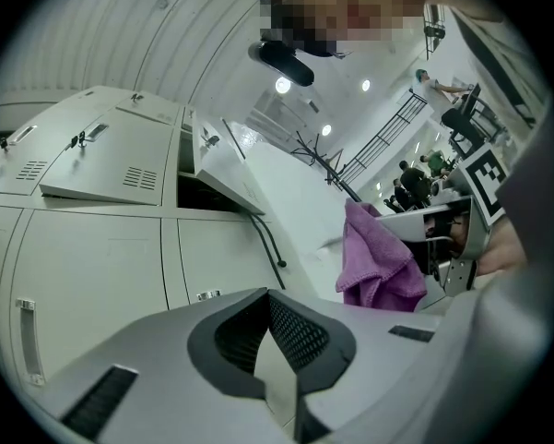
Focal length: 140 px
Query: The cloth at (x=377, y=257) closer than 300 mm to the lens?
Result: yep
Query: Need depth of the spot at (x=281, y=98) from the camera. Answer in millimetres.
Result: approximately 3273 mm
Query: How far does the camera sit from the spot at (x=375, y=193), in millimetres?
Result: approximately 4895 mm
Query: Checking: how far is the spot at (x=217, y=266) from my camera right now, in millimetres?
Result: approximately 233 mm
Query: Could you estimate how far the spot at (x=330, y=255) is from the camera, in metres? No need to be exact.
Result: approximately 0.35 m
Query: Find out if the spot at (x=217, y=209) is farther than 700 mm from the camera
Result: nope
